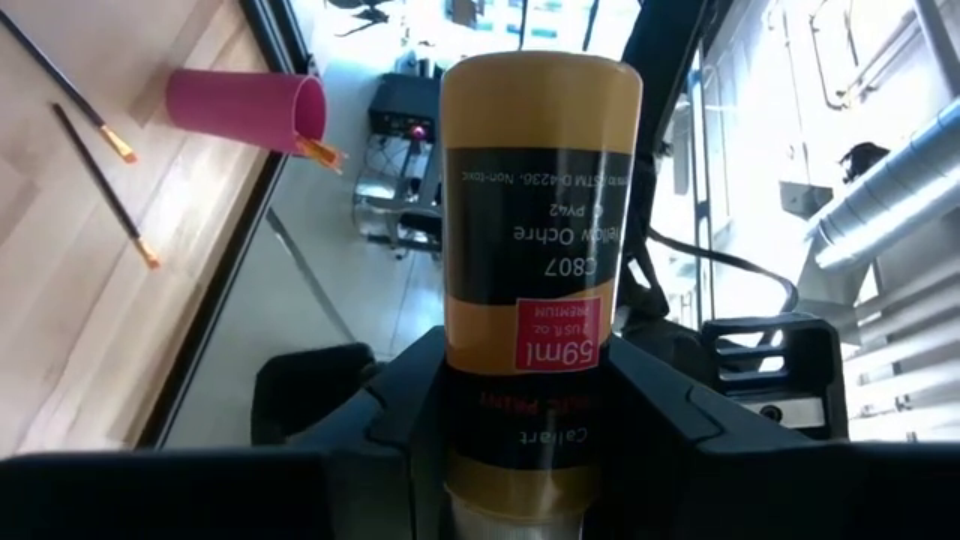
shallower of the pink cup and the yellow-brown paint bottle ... yellow-brown paint bottle
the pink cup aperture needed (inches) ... 2.4
